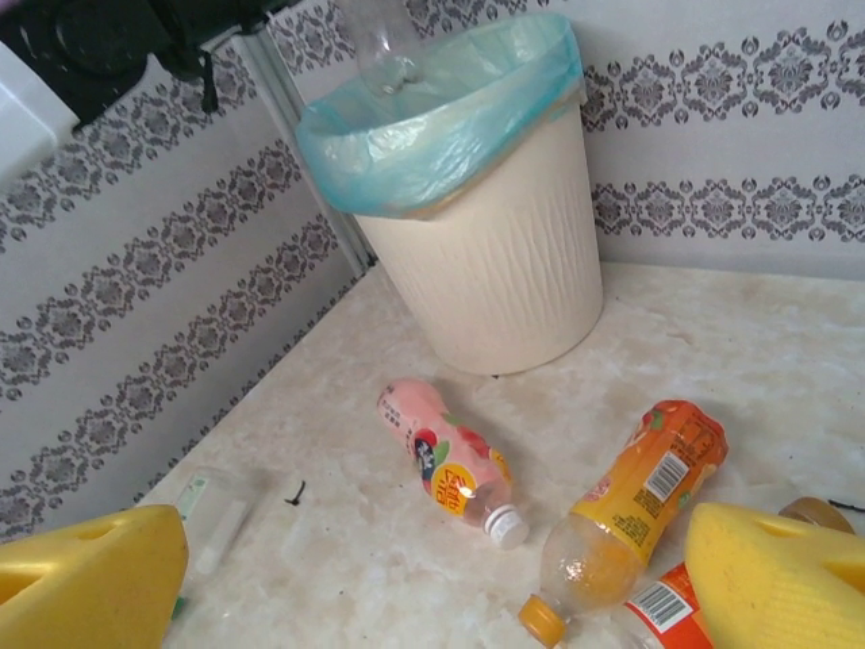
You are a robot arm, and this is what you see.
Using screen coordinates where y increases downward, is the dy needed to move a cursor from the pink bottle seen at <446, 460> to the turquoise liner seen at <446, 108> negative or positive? Negative.
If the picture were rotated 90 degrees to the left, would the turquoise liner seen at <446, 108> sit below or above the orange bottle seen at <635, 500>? Below.
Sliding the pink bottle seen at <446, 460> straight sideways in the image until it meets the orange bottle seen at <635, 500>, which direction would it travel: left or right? Right.
